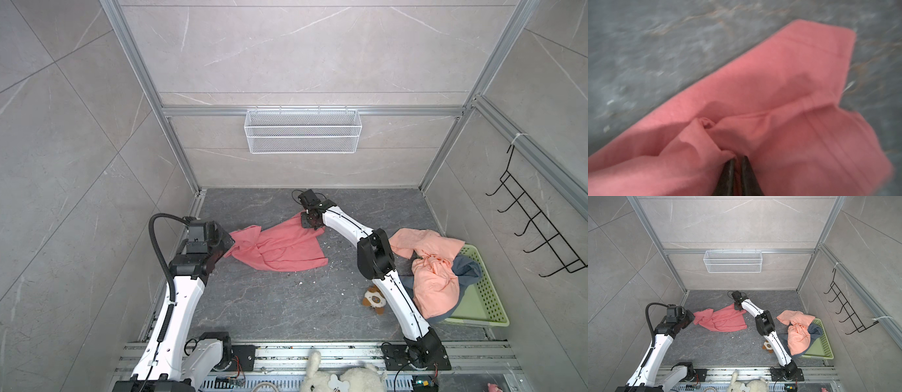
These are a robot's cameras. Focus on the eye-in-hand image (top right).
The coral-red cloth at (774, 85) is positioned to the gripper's right.
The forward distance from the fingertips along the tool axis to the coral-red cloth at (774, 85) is 32 mm.
